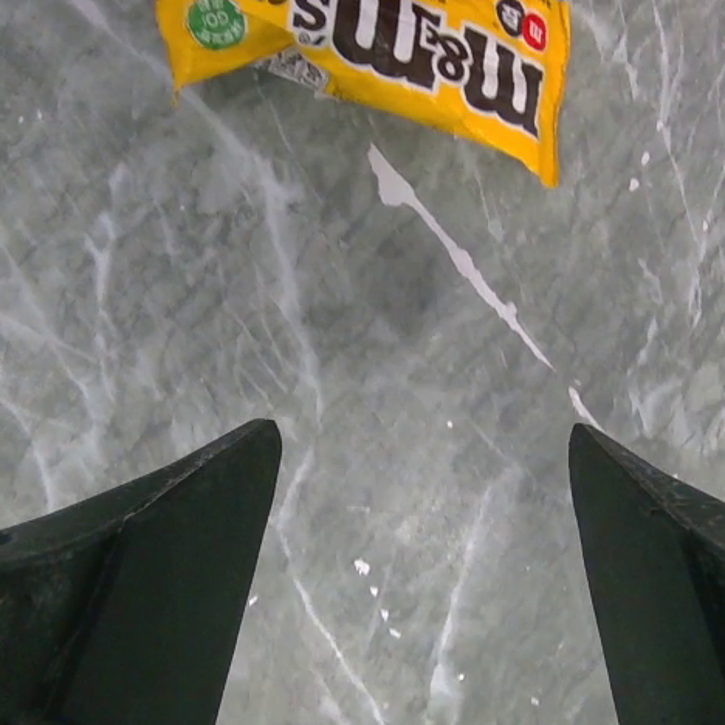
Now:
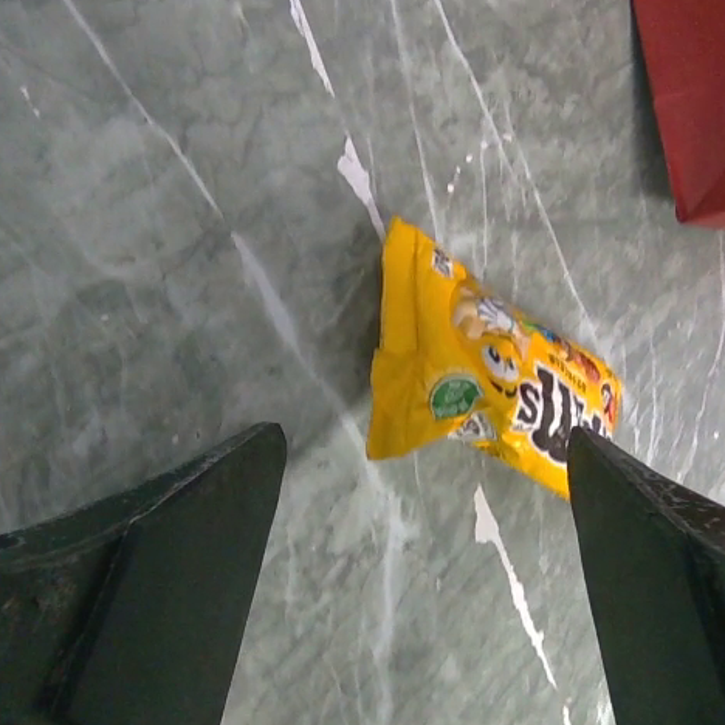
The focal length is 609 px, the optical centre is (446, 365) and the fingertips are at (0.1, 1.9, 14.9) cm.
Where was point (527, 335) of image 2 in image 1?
out of view
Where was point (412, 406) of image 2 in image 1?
[185, 41]
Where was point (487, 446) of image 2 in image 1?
[335, 89]
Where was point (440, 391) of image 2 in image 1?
[193, 12]
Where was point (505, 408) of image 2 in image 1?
[274, 18]
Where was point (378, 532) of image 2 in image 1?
[252, 194]
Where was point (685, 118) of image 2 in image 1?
out of view
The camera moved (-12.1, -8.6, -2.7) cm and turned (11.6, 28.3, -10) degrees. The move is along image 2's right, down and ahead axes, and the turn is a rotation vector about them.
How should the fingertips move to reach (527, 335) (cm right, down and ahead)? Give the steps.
Match in image 1: out of view, so can't triangulate
Depth by eye ≈ 18.3 cm
Right of the camera = (x − centre x) × depth / focal length = (527 − 446) × 18.3 / 609 = 2.4 cm
Down from the camera = (y − centre y) × depth / focal length = (335 − 365) × 18.3 / 609 = -0.9 cm
From the fingertips = (right, down, depth) − fingertips = (2.4, -0.9, 18.3) − (0.1, 1.9, 14.9) = (2.3, -2.8, 3.4) cm
Is that point where the fingertips would close? no
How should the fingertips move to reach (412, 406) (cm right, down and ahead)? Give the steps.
Match in image 1: (185, 41)
Lens distortion: small
Without the rotation = (185, 41) rotated by (-11.6, -28.3, 10) degrees = (-165, 15)
Shift in x = -165 − 412 = -577 px
Pixels from centre = -165 − 446 = -611 px
Depth = (focal length × move right − pixels from centre × move ahead) / shift = (609 × (-12.1) − (-611) × (-2.7)) / (-577) = (-7368.9 − 1649.7) / (-577) = -9018.6 / (-577) = 15.6 cm
Right of the camera = (x − centre x) × depth / focal length = (412 − 446) × 15.6 / 609 = -0.9 cm
Down from the camera = (y − centre y) × depth / focal length = (406 − 365) × 15.6 / 609 = 1.1 cm
From the fingertips = (right, down, depth) − fingertips = (-0.9, 1.1, 15.6) − (0.1, 1.9, 14.9) = (-1.0, -0.8, 0.7) cm
Is that point where the fingertips would close? maybe
